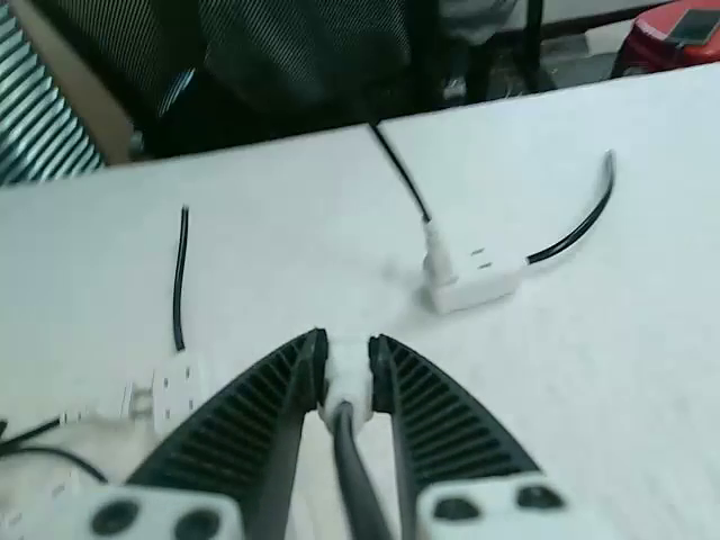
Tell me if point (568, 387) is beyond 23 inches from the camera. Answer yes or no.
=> no
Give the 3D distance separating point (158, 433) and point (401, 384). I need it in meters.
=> 0.179
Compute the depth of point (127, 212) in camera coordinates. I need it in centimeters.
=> 40.9
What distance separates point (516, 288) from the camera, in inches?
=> 10.9
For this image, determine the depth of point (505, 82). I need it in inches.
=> 60.4
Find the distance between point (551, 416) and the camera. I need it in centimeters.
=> 23.0
